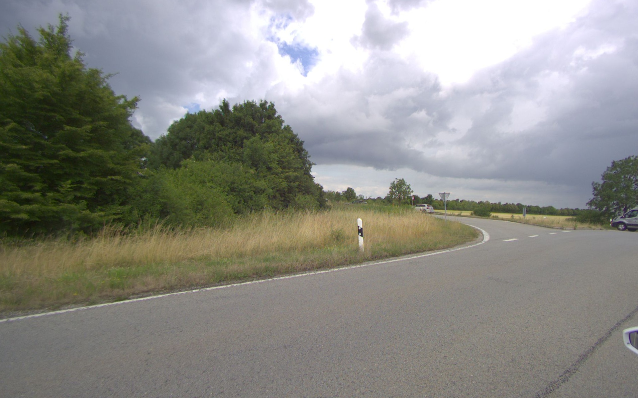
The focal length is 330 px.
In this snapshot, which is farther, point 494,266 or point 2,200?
point 2,200

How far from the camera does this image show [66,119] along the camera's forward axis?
10.6m

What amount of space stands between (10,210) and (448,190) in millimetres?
23442

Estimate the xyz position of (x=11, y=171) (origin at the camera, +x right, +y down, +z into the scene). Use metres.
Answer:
(-8.81, -0.81, 9.29)

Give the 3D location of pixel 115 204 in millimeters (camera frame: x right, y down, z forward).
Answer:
(-6951, 95, 11066)

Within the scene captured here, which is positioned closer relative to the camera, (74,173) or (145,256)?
(145,256)

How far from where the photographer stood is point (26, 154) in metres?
9.51

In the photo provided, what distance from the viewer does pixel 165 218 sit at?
11958mm

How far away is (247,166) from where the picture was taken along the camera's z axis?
23056 millimetres

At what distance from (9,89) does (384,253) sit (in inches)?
435

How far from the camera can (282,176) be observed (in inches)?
952

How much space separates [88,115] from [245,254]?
7.08 m

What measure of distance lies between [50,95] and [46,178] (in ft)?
12.6

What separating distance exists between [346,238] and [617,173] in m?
47.6

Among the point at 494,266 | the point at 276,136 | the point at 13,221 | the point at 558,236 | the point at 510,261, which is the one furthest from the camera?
the point at 276,136

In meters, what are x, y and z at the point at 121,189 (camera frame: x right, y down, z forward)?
(-7.13, -0.39, 11.66)

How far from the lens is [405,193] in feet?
218

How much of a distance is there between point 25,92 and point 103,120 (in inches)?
75.7

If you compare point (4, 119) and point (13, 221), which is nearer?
point (4, 119)

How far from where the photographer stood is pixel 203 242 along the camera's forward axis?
32.0 ft

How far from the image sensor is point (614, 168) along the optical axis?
4031 cm

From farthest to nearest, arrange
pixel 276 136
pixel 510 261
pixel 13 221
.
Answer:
pixel 276 136 → pixel 13 221 → pixel 510 261

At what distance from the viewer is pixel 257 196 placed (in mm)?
20714
